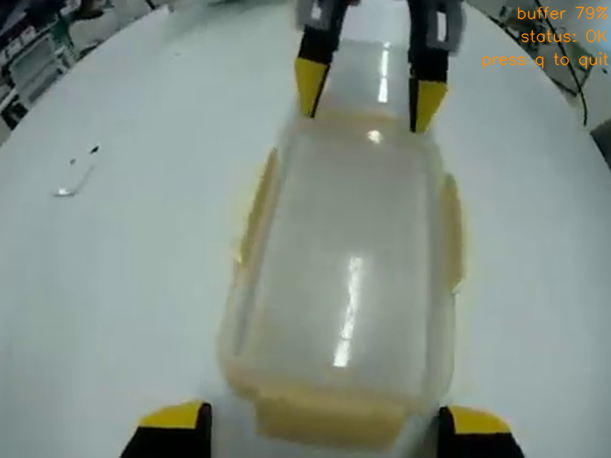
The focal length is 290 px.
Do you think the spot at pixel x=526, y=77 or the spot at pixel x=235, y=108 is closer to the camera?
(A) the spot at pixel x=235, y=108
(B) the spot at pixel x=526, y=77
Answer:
A
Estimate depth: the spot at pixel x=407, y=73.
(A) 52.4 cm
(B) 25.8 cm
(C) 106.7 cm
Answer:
B
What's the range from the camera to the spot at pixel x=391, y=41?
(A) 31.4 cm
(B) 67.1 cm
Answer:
A
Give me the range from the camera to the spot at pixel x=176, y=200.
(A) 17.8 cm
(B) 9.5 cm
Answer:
A
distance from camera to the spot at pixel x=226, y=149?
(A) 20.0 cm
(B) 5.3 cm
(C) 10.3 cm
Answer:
A
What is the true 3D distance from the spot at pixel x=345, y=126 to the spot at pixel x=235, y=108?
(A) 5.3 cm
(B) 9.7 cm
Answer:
B
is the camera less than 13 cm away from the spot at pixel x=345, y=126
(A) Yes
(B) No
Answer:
B
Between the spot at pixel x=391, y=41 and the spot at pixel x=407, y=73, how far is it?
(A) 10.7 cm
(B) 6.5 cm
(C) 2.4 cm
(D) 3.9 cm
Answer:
A
